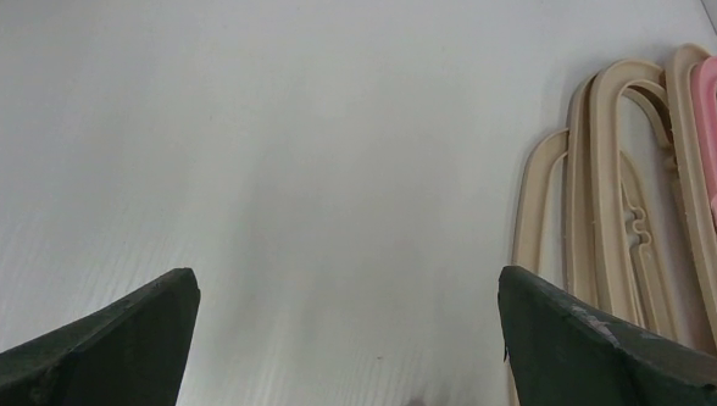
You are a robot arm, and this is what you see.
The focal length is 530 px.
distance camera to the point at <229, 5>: 30 centimetres
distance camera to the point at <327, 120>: 30 centimetres
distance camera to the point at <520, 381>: 13 centimetres
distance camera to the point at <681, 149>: 32 centimetres
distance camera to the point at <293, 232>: 28 centimetres
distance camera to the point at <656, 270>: 32 centimetres
